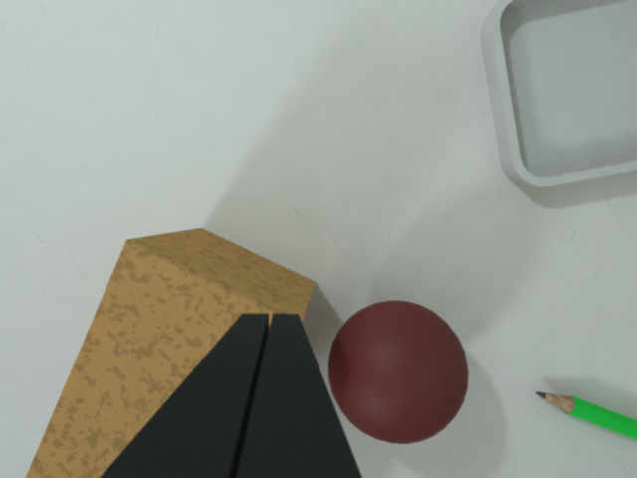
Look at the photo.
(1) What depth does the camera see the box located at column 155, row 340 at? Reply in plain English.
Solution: Estimated at 16.2 centimetres.
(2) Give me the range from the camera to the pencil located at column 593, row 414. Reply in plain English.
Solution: It's 23.4 centimetres away.
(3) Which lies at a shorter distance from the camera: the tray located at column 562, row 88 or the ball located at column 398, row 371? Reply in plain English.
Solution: The ball, by the look of it.
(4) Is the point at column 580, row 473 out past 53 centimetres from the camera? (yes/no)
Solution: No.
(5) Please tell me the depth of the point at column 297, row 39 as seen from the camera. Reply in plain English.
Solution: Its depth is about 23.7 centimetres.
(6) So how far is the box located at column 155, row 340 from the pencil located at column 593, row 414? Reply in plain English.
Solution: Around 22.7 centimetres, point to point.
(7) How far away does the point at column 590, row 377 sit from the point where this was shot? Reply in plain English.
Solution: I'd say 24.3 centimetres.
